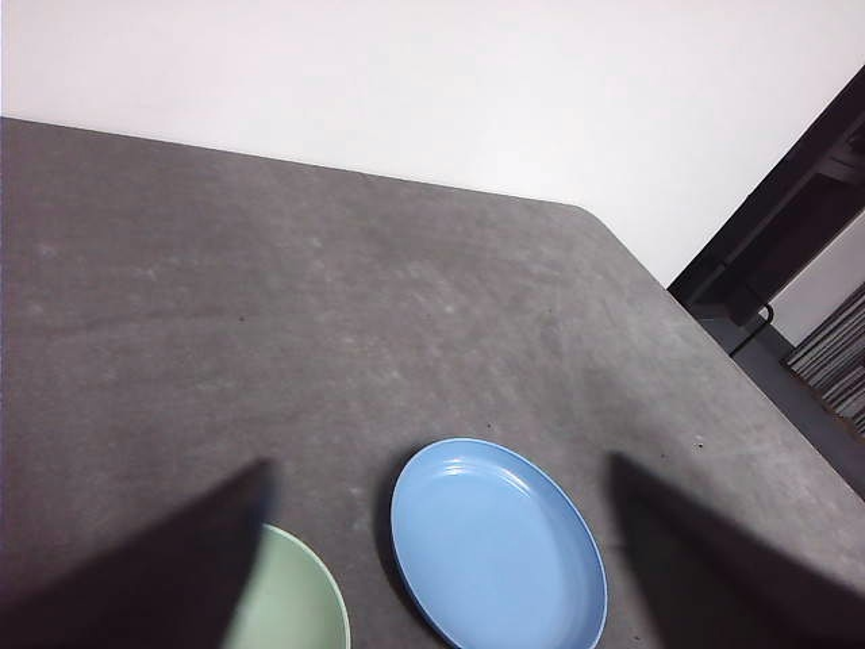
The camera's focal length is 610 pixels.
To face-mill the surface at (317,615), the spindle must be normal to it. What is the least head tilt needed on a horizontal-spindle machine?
About 30 deg.

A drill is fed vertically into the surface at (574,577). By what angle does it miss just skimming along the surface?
About 58 deg.

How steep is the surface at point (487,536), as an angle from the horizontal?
About 1 deg.

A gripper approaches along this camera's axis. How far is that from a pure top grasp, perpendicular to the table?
About 56 deg.

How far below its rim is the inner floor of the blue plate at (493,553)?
About 21 millimetres.

